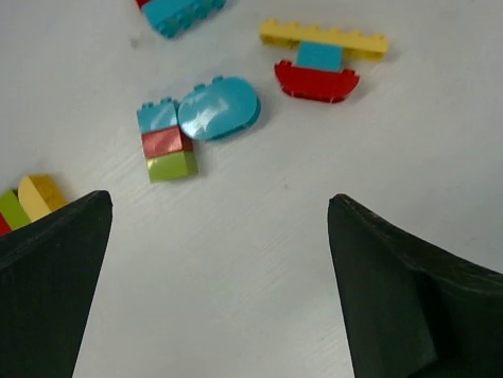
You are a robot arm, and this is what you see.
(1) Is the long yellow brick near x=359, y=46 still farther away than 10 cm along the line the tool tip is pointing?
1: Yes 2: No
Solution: 1: Yes
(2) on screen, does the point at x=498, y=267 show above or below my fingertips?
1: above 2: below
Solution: 2: below
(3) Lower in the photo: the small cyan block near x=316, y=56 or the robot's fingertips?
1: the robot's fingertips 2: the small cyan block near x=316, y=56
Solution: 1: the robot's fingertips
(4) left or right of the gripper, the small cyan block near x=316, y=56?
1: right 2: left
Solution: 1: right
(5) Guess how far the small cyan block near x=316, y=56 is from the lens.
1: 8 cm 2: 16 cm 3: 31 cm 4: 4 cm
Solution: 3: 31 cm
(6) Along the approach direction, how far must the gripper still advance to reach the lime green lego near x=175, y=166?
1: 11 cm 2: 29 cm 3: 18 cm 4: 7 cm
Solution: 1: 11 cm
